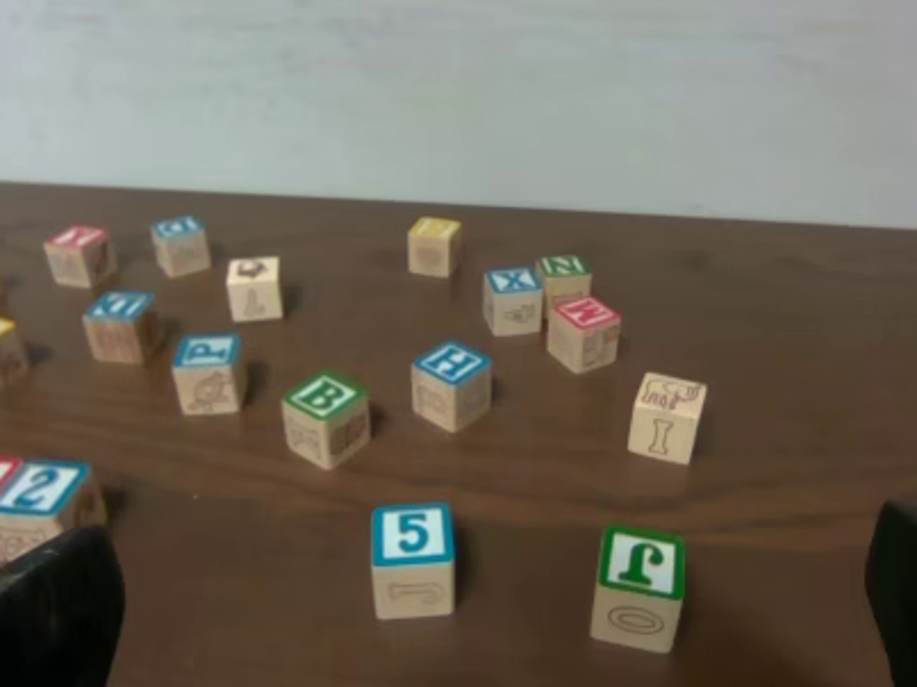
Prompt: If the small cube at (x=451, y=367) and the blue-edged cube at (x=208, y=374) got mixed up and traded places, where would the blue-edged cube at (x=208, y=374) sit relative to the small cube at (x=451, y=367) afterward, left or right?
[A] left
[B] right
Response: B

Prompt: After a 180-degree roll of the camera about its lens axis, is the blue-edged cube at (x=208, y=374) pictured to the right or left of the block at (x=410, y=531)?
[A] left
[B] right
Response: B

